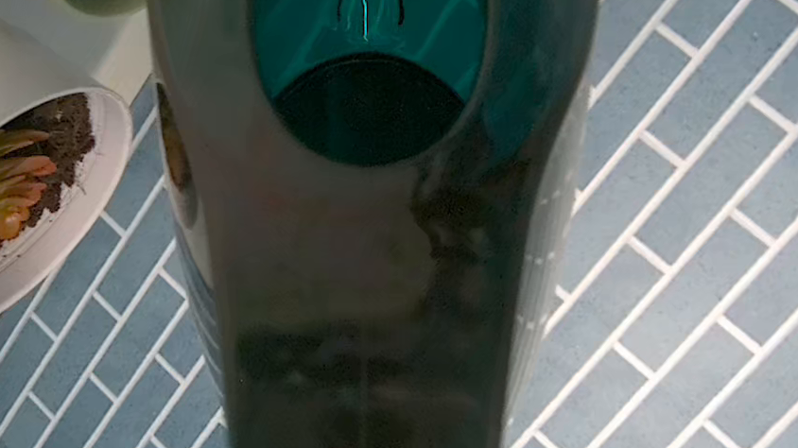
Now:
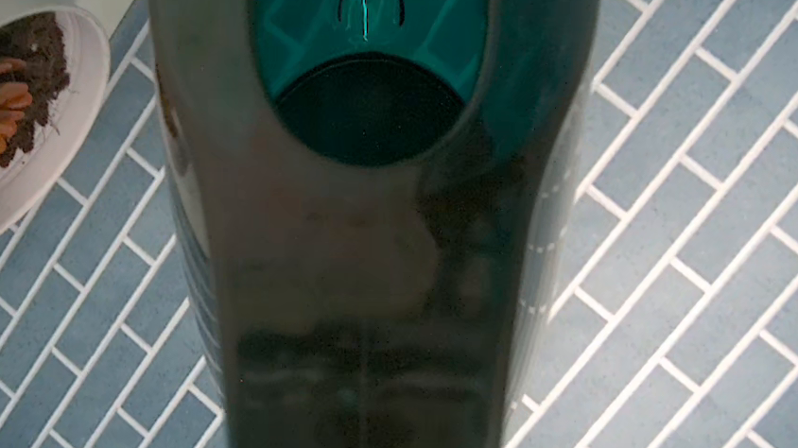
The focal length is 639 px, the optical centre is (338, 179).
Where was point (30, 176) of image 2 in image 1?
[58, 233]
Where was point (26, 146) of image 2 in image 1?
[53, 206]
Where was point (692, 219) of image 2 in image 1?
[742, 277]
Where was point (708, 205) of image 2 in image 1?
[759, 263]
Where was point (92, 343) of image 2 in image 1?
[127, 371]
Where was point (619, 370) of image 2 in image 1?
[660, 431]
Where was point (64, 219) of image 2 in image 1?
[103, 250]
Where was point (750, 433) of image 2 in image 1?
out of view
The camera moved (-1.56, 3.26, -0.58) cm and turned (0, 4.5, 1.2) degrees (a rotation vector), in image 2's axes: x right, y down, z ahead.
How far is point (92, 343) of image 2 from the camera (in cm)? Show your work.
In image 1: (127, 371)
Lens distortion: small, but non-square pixels can throw off triangulation
Depth by eye ≈ 59.2 cm
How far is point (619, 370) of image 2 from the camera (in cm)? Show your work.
In image 1: (660, 431)
Lens distortion: small, but non-square pixels can throw off triangulation
Depth by eye ≈ 53.1 cm
